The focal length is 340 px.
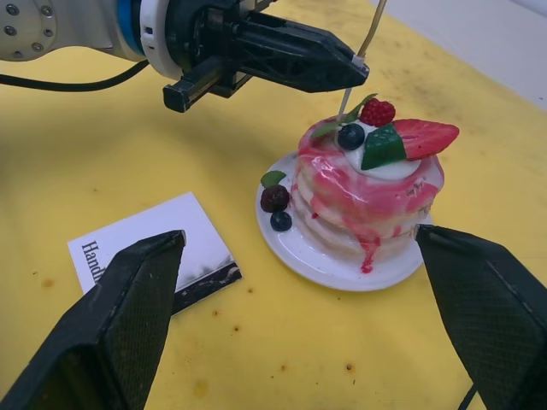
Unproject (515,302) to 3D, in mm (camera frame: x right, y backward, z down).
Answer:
(47, -62, 18)

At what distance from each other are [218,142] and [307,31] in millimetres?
114

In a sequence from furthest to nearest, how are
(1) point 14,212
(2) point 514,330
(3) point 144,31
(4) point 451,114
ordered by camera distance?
(4) point 451,114
(1) point 14,212
(3) point 144,31
(2) point 514,330

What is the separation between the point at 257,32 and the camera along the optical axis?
17.3 centimetres

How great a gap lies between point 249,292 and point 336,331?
2.11 inches

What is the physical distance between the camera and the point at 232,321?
18.3 centimetres

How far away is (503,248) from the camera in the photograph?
0.075 meters

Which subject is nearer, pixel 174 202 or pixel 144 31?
pixel 144 31

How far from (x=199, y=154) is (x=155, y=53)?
82 millimetres

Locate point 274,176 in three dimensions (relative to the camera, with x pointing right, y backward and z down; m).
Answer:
(0.002, -0.227, -0.020)

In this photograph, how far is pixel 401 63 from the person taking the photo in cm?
36.8

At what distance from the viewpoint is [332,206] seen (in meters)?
0.177

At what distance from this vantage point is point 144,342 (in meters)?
0.072

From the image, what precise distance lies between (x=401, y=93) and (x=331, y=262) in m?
0.223

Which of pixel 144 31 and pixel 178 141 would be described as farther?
pixel 178 141

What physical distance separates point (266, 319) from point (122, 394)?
12.9 centimetres

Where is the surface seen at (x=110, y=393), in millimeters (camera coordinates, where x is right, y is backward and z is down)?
(-30, -61, 34)

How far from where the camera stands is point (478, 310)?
0.073 meters

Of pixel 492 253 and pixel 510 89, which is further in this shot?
pixel 510 89

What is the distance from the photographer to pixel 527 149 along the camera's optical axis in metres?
0.299

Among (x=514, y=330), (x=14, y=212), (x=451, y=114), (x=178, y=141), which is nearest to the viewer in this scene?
(x=514, y=330)

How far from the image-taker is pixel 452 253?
0.274 feet
